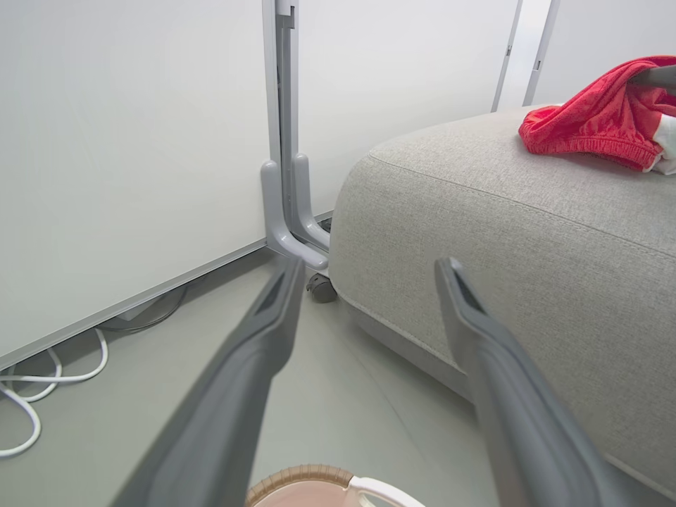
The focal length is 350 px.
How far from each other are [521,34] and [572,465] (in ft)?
5.104

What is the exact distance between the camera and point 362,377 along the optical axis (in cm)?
56.5

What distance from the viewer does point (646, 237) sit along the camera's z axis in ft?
0.866

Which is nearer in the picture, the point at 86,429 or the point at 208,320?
the point at 86,429

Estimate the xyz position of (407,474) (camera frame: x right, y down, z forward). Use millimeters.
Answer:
(90, 286, 440)

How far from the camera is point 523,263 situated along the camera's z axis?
319 millimetres

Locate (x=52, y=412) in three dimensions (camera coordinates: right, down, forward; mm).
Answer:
(-396, 222, 513)

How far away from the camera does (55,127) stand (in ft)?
1.423

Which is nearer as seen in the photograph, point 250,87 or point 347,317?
point 250,87

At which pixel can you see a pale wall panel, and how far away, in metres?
(105, 140), 0.478 metres

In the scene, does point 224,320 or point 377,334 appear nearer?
point 377,334

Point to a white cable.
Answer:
(0, 393)

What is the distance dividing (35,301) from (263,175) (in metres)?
0.388

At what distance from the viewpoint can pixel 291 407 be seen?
52.1cm

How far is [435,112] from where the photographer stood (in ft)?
3.494

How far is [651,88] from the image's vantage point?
29.4 cm

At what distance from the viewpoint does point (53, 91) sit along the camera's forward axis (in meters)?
0.417

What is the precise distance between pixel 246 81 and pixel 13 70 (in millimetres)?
295

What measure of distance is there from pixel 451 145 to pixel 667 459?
1.297 feet
